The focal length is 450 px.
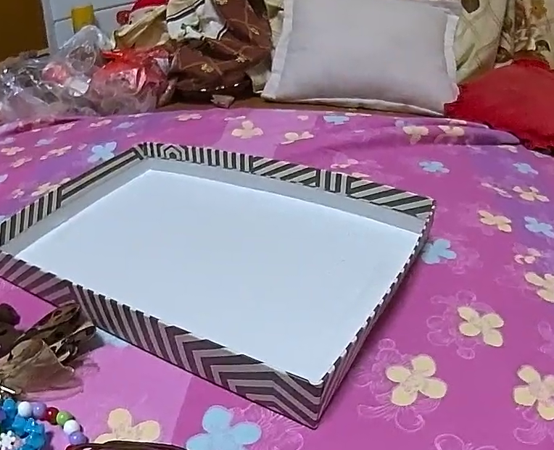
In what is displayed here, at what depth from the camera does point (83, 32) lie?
3.214 feet

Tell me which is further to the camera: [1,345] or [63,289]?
[63,289]

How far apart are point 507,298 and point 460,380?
10.2 cm

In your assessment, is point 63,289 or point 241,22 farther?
point 241,22

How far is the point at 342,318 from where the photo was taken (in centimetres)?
28.6

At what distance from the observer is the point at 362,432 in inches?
8.24

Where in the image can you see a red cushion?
(553, 127)

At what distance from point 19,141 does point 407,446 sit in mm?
798

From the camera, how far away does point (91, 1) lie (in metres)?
1.11

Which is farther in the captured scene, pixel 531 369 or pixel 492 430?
pixel 531 369

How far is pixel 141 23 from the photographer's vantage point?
1.01 metres

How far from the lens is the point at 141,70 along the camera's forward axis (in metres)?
0.93

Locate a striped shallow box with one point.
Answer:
[204, 345]

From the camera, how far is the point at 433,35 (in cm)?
93.5

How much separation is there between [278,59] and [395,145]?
1.630ft

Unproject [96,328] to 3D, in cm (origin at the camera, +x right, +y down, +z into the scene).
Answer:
(-12.4, 6.6, 28.2)

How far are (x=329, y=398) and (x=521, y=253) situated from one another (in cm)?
25.2

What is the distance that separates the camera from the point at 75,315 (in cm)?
26.1

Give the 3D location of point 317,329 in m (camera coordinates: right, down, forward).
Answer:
(0.026, 0.066, 0.277)
